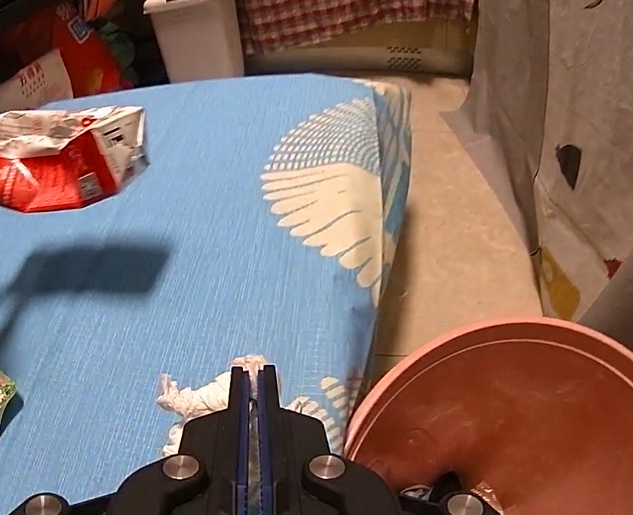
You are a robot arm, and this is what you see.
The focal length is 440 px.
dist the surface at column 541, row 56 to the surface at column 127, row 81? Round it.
The 3D distance between the surface at column 541, row 56 and the surface at column 127, row 81 comes to 90 centimeters.
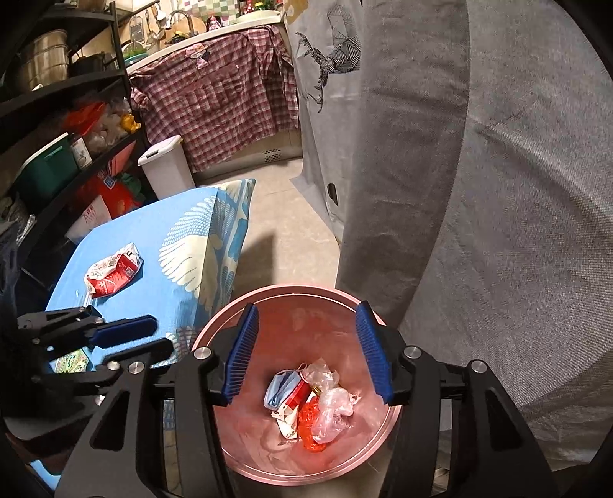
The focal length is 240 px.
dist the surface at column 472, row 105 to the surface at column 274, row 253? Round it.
The 3D distance between the surface at column 472, row 105 and the surface at column 274, row 253 comes to 70 centimeters.
